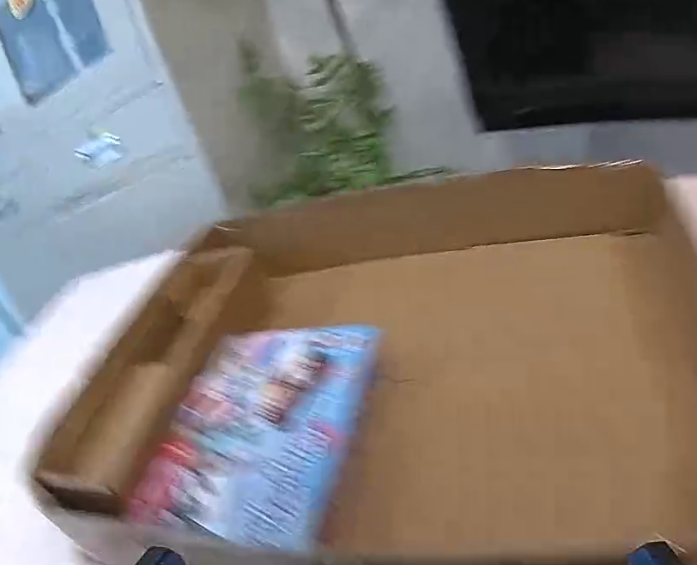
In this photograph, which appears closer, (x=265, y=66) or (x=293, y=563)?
(x=293, y=563)

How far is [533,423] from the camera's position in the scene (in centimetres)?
29.5

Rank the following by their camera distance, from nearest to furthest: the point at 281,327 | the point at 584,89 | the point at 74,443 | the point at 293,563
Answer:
the point at 293,563
the point at 74,443
the point at 281,327
the point at 584,89

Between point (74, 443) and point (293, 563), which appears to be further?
point (74, 443)

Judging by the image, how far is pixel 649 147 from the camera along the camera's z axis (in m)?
0.924

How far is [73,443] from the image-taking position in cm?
35.9

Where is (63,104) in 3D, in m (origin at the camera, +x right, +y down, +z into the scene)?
(-0.564, -0.380, 0.907)

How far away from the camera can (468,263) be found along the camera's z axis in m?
0.458

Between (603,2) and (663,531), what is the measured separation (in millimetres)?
726

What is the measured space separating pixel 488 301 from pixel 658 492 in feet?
0.676

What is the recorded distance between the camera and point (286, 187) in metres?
1.116

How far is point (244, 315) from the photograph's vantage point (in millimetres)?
501

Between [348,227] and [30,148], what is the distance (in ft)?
2.902

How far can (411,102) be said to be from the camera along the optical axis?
1094 mm

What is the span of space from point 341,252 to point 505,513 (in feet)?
1.080

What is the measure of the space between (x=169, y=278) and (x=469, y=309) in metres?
0.298

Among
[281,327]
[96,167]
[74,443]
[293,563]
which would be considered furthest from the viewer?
[96,167]

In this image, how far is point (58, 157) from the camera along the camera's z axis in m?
0.982

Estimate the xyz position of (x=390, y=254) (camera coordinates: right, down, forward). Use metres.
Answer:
(0.040, -0.028, 0.511)

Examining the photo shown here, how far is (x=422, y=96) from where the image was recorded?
107.9cm

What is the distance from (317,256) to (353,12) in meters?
0.730

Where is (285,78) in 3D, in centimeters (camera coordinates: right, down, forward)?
(-15.0, -47.2, 114.8)

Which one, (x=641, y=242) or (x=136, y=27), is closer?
(x=641, y=242)
